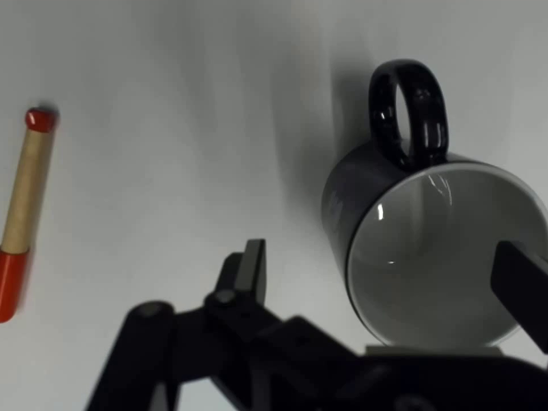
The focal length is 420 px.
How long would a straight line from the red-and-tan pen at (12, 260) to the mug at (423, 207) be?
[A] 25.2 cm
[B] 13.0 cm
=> [A] 25.2 cm
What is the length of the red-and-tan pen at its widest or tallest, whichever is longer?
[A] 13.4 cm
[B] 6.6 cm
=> [A] 13.4 cm
